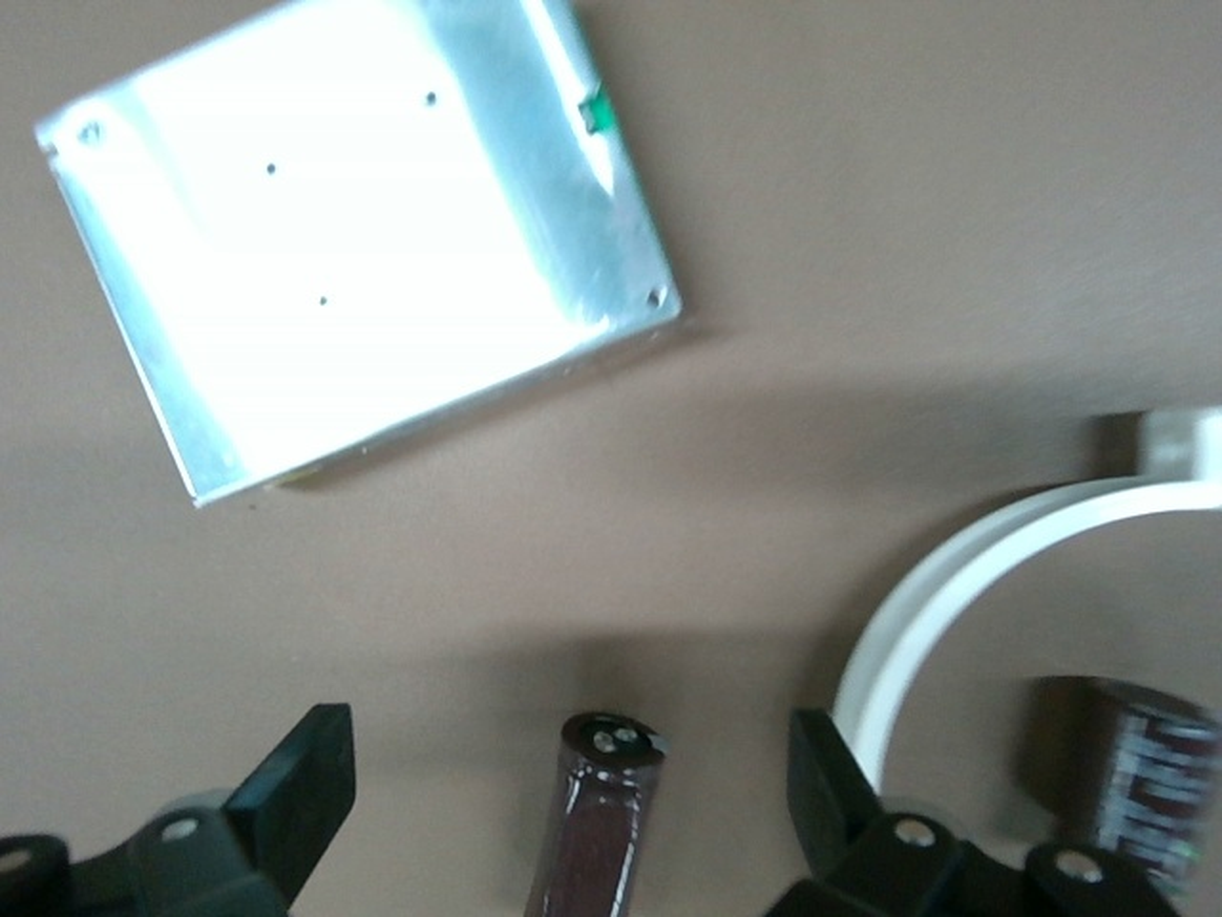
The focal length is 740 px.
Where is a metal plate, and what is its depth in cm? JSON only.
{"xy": [358, 214], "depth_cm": 17.3}
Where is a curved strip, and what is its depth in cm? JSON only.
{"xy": [948, 581], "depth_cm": 18.6}
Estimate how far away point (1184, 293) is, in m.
0.198
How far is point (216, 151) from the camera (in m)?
0.174
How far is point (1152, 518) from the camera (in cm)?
20.4
